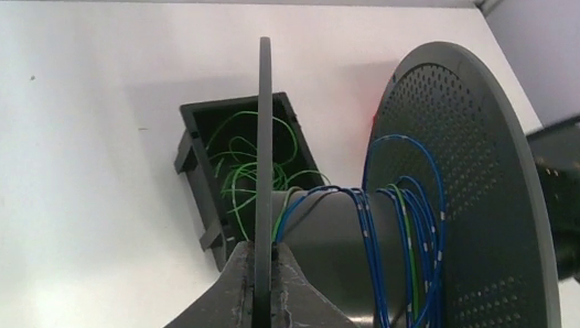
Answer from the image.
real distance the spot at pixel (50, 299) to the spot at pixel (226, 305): 38.8 cm
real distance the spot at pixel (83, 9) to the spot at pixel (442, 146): 51.9 cm
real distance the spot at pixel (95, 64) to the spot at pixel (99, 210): 17.7 cm
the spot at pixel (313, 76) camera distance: 66.0 cm
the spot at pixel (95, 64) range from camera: 53.2 cm
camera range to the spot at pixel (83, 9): 55.9 cm
